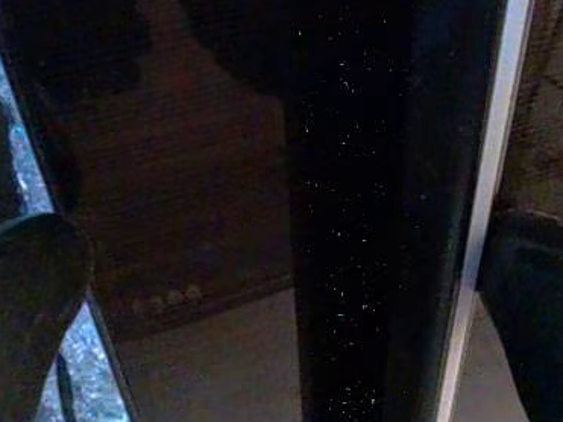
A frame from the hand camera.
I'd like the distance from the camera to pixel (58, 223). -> 88mm
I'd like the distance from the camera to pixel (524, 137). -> 100mm
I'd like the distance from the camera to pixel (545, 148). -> 101mm
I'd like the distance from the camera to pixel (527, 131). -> 99mm
